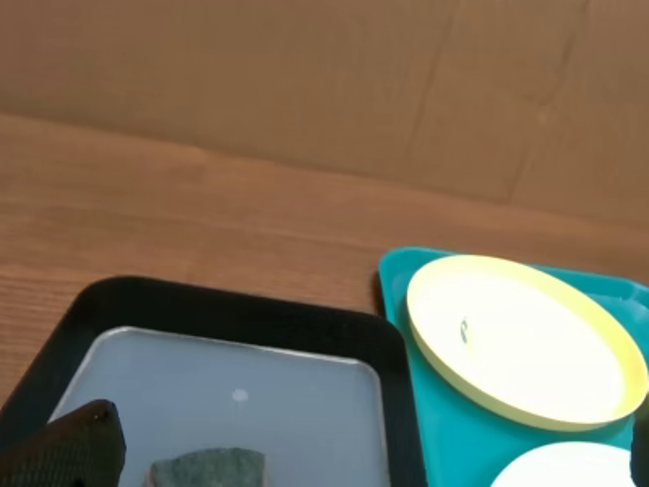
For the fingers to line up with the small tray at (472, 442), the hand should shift 0.056 metres to the right.
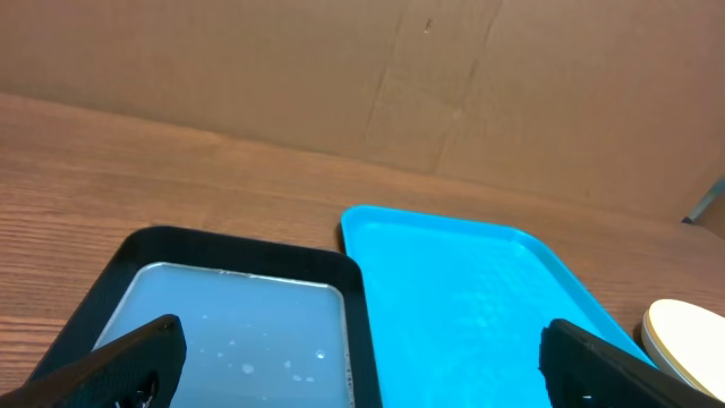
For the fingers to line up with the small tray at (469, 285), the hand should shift 0.117 metres to the right.
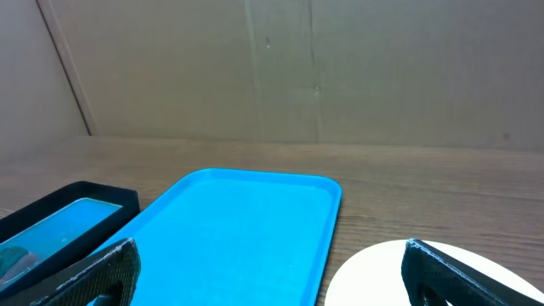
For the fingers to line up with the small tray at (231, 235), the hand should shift 0.054 metres to the left.
